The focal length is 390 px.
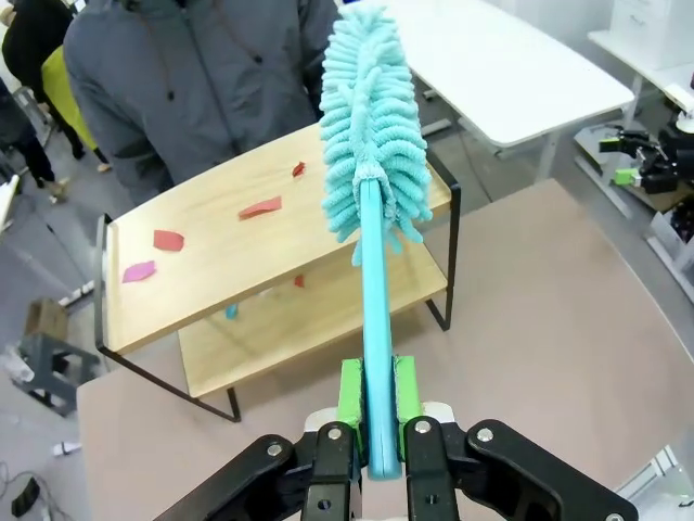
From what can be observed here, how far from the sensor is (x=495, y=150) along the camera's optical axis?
199.5cm

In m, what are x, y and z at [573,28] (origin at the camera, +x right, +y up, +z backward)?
(1.116, 1.205, -1.503)

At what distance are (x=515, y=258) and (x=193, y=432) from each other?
2.264ft

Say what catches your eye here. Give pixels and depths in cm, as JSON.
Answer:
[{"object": "cardboard box", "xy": [43, 317], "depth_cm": 179.2}, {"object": "white table", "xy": [510, 76], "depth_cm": 103.6}, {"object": "black-framed wooden shelf", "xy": [217, 282], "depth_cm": 38.0}, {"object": "fluffy turquoise duster", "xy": [368, 141], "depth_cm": 18.6}]

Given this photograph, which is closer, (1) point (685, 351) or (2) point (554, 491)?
(2) point (554, 491)

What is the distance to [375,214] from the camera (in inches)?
6.85

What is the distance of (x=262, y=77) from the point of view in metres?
0.591

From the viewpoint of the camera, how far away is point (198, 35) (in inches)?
20.20

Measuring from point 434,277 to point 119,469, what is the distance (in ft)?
2.300

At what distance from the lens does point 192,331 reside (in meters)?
0.568

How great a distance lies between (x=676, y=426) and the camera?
18.93 inches

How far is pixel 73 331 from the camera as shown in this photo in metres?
1.964

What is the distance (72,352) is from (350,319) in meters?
1.912

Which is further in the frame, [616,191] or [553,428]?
[616,191]

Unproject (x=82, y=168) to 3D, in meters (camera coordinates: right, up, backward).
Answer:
(-2.491, 0.915, -2.973)

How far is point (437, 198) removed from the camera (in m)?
0.386

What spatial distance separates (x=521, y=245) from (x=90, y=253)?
2.656 m

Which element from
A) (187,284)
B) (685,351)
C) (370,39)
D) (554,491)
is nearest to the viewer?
(554,491)
